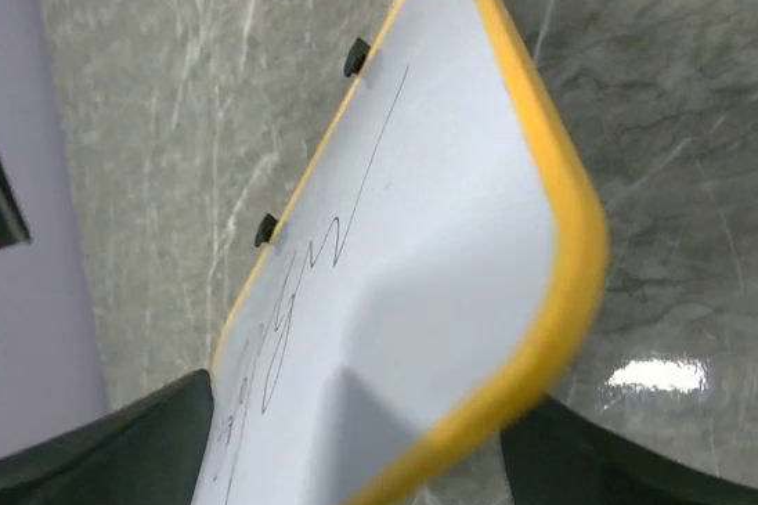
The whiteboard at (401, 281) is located 3 centimeters from the end effector's fingertips.
